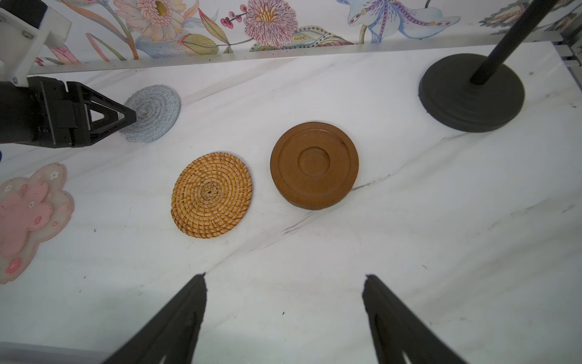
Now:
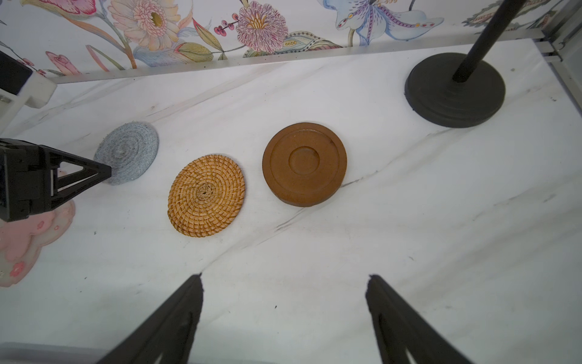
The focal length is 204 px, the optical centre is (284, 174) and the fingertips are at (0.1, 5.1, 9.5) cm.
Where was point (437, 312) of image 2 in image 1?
[451, 324]
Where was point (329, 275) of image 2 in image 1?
[338, 282]
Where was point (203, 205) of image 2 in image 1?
[208, 205]
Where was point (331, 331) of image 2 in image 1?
[339, 340]
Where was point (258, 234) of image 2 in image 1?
[265, 236]
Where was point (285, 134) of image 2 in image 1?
[294, 134]
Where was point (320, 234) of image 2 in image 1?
[330, 239]
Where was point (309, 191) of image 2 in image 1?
[318, 194]
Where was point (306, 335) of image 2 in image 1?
[314, 343]
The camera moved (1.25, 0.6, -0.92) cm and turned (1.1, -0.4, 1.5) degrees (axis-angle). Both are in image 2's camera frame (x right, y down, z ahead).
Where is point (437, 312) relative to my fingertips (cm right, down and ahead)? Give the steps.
In image 1: (451, 324)
Lens distortion: small
Corrected for the turn = (451, 324) rotated by (-1.1, 0.4, -1.5) degrees = (460, 326)
Parallax in x = 460 - 437 = 23 px
Pixels from centre = 460 - 284 = 176 px
Depth = (focal length * move right - pixels from centre * move ahead) / parallax = (204 * 1.25 - 176 * (-0.92)) / 23 = (255 - (-161.92)) / 23 = 416.92 / 23 = 18.1 cm
Right of the camera: about 13.7 cm
Down from the camera: about 11.5 cm
From the fingertips = (right, down, depth) - fingertips = (13.7, 11.5, 18.1) - (0.1, 5.1, 9.5) = (13.6, 6.4, 8.6) cm
Between the fingers? no
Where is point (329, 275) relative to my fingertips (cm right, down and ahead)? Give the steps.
In image 1: (338, 282)
Lens distortion: small
Corrected for the turn = (338, 282) rotated by (-1.1, 0.4, -1.5) degrees = (343, 286)
Parallax in x = 343 - 329 = 14 px
Pixels from centre = 343 - 284 = 59 px
Depth = (focal length * move right - pixels from centre * move ahead) / parallax = (204 * 1.25 - 59 * (-0.92)) / 14 = (255 - (-54.28)) / 14 = 309.28 / 14 = 22.1 cm
Right of the camera: about 4.9 cm
Down from the camera: about 10.3 cm
From the fingertips = (right, down, depth) - fingertips = (4.9, 10.3, 22.1) - (0.1, 5.1, 9.5) = (4.8, 5.2, 12.6) cm
Between the fingers? no
